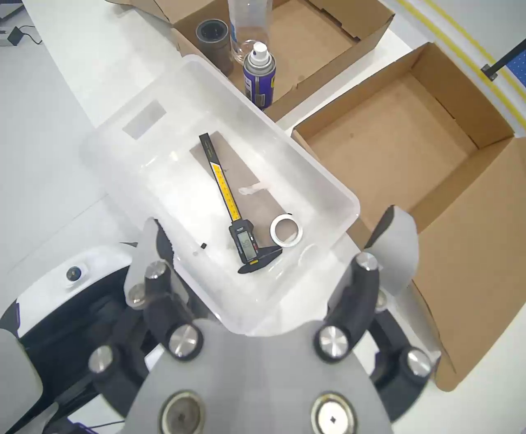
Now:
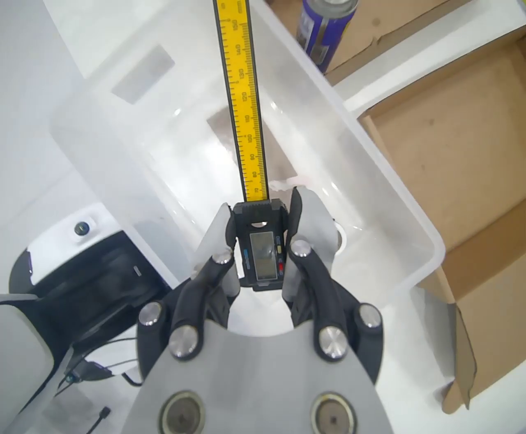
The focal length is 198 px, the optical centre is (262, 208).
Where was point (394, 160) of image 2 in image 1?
[330, 164]
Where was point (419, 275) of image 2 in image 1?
[347, 224]
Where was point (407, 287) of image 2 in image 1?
[340, 234]
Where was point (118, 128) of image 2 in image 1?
[125, 157]
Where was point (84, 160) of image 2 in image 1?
[102, 170]
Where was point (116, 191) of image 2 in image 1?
[124, 192]
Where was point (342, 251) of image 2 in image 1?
[304, 237]
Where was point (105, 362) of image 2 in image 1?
[92, 423]
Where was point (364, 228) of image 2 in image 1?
[318, 216]
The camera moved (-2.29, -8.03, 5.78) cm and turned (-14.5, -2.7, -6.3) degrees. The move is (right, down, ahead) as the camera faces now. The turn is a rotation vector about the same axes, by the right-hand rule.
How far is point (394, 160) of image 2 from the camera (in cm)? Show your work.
Same point in image 1: (330, 164)
Lens distortion: small
Corrected for the turn = (330, 164) rotated by (14.5, 2.7, 6.3) degrees = (355, 115)
Disparity in y = 115 − 160 = -45 px
Pixels from centre = 115 − 208 = -93 px
Depth = (focal length × move down − pixels from centre × move ahead) ÷ disparity = (198 × (-8.03) − (-93) × 5.78) ÷ (-45) = (-1589.94 − (-537.54)) ÷ (-45) = -1052.4 ÷ (-45) = 23.4 cm
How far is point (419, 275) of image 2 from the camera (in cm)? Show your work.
Same point in image 1: (347, 224)
Lens distortion: too large to triangulate
Depth ≈ 15.5 cm
